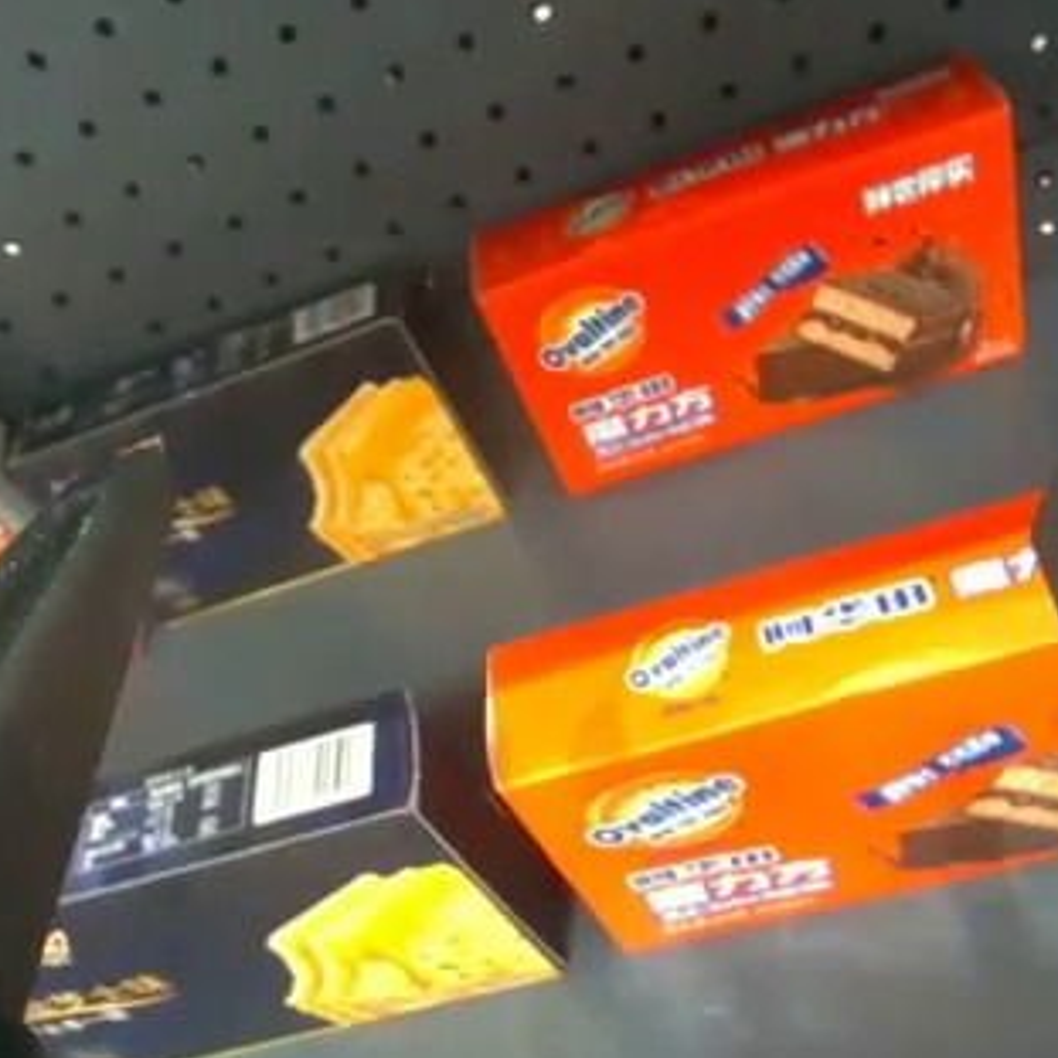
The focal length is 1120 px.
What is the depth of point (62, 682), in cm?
9.8
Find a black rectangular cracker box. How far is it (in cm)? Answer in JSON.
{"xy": [314, 889], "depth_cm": 26.8}
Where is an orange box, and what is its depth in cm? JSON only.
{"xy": [760, 290], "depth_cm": 38.2}
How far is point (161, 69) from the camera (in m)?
0.350
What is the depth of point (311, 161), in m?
0.378
